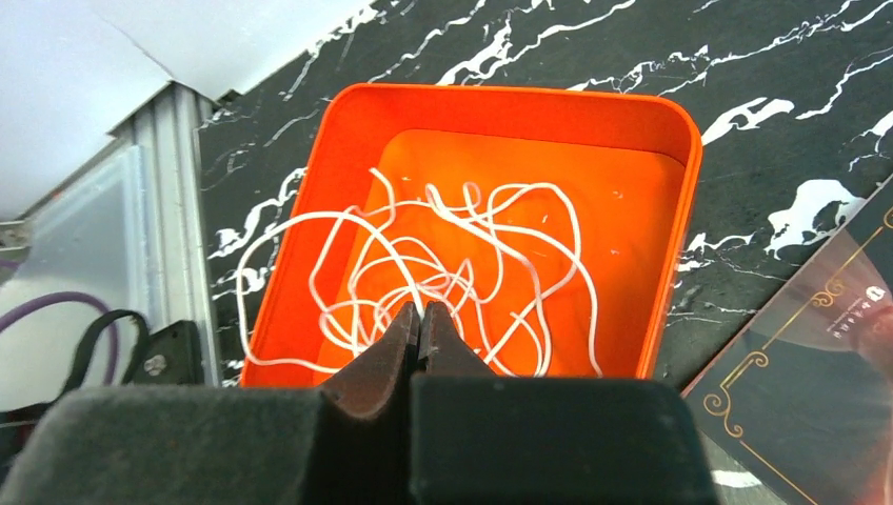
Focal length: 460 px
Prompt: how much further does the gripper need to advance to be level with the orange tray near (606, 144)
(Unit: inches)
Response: approximately 4.2 inches

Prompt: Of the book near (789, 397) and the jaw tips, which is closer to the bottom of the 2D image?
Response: the book near (789, 397)

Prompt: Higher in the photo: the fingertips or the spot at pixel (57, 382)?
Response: the fingertips

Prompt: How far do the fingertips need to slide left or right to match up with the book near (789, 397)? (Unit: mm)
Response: 138 millimeters right

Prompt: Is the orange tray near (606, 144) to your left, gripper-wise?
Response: no

